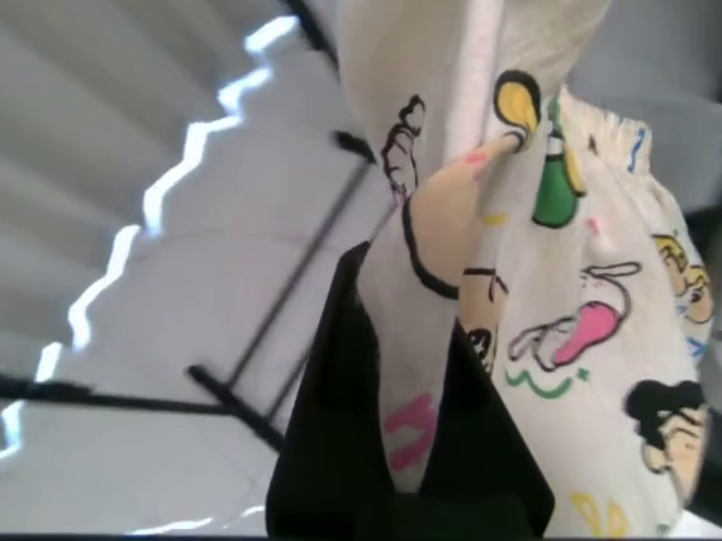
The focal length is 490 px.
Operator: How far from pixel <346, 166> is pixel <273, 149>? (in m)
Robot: 0.24 m
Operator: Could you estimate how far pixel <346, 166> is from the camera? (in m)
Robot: 1.29 m
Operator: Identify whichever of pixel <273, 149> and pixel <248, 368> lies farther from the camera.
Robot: pixel <273, 149>
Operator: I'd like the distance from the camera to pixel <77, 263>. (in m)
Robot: 1.21 m
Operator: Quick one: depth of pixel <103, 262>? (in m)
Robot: 1.27 m
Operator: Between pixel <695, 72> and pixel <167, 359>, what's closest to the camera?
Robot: pixel <695, 72>
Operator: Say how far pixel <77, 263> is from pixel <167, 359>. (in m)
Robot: 0.34 m
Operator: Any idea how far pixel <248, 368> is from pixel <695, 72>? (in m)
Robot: 1.19 m
